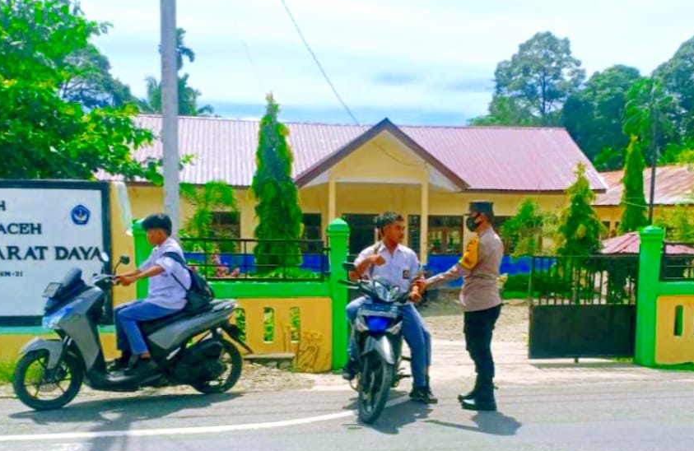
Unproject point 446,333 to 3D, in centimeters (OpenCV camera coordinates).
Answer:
(190, 207, 1203)

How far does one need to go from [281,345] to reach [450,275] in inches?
101

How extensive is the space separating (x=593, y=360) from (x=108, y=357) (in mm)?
5974

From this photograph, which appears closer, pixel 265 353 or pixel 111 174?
pixel 265 353

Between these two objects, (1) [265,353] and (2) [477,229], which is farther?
(1) [265,353]

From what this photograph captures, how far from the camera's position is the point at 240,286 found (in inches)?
271

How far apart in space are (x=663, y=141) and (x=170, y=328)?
1777 inches

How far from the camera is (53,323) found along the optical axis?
4845mm

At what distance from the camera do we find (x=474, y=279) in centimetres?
509

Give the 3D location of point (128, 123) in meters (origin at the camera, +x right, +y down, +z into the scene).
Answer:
(-3.09, -1.44, 8.90)

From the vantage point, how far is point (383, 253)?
5.36 meters

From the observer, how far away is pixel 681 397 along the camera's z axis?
5553 mm

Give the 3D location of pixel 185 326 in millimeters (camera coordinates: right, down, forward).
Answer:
(-1351, 844, 5224)

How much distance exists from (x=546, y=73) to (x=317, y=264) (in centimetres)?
5906

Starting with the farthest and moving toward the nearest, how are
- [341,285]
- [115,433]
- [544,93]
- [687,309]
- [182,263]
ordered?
[544,93]
[687,309]
[341,285]
[182,263]
[115,433]

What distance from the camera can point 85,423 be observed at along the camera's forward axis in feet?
14.9

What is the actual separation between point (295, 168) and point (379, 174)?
3331mm

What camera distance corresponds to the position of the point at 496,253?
16.5 ft

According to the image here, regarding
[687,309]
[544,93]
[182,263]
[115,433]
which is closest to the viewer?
[115,433]

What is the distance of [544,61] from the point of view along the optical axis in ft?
205

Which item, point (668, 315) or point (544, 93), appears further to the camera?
point (544, 93)

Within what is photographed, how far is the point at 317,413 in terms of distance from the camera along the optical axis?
4.94m

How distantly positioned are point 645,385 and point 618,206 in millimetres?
21674
